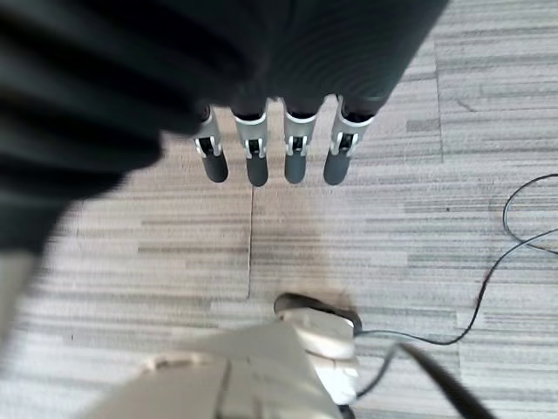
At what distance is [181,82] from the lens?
0.210ft

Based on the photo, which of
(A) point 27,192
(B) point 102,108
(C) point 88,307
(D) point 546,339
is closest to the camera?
(B) point 102,108

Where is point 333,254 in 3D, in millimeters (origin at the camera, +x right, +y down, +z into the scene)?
(155, 72, 630)

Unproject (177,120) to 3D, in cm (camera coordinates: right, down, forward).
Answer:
(-2.9, -3.3, 8.9)

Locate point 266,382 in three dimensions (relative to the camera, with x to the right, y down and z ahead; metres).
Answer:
(0.000, 0.117, 0.202)

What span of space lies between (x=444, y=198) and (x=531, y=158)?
0.200 meters

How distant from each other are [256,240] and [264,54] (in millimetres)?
601

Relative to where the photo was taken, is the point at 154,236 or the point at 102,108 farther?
the point at 154,236

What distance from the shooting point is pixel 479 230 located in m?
0.594

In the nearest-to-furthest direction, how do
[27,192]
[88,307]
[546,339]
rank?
[27,192]
[546,339]
[88,307]

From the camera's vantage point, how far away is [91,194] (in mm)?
95

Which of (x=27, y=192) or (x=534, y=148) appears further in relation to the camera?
(x=534, y=148)

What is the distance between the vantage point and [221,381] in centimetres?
18.7

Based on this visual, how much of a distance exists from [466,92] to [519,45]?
0.166 metres

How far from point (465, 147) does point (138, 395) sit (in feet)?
2.420

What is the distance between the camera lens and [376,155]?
2.097 feet

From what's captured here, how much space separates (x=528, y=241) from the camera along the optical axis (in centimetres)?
57.6

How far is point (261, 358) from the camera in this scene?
23.0 centimetres

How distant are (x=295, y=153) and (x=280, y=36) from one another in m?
0.124

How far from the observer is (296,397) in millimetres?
200

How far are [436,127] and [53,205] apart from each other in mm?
735

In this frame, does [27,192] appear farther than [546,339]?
No

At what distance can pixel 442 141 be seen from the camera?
24.49 inches
